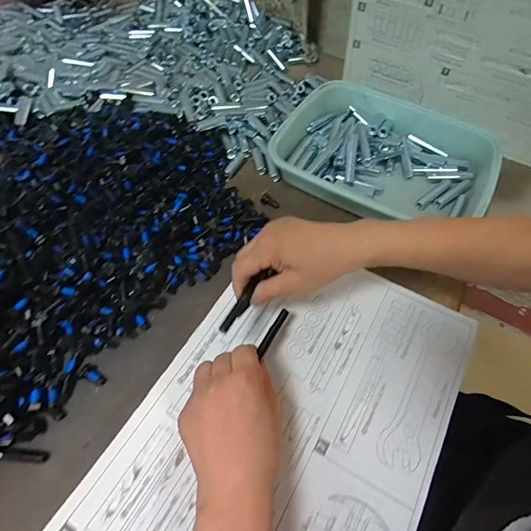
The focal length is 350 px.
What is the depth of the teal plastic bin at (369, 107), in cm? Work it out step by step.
Opposite edges: (279, 125), (491, 200)
Real size ≈ 34.4 cm
Size in the image = sqrt((491 - 279)^2 + (200 - 125)^2) = 225 px
Distance from the camera = focal length * real size / size in the image = 350 * 34.4 / 225 = 53.5 cm
